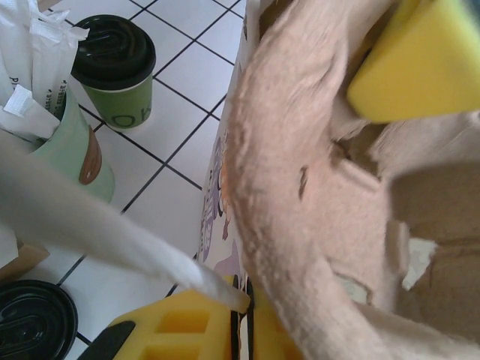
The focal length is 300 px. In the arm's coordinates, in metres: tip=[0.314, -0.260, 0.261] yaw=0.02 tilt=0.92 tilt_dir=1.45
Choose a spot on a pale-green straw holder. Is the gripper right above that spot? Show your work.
Pale-green straw holder: pixel (71, 151)
Spot straight below the gripper: (199, 313)
Offset right in the image ~ -0.114 m
Offset up in the image ~ 0.112 m
Image right, in the arm's axes = (cos(yaw), sin(yaw)) = (cos(0.02), sin(0.02)) = (1.000, 0.020)
Image up, in the arm's axes = (-sin(yaw), cos(yaw)) = (-0.020, 1.000)
Move = offset right * image right + offset up * image up = -0.114 * (1.000, 0.020) + 0.112 * (-0.020, 1.000) = (-0.116, 0.110) m
New position = tip + move = (0.314, -0.260) + (-0.116, 0.110) = (0.198, -0.150) m
Distance to move = sqrt((-0.116)**2 + 0.110**2) = 0.160 m
Lined up (within 0.02 m)? 0.160 >= 0.02, so no
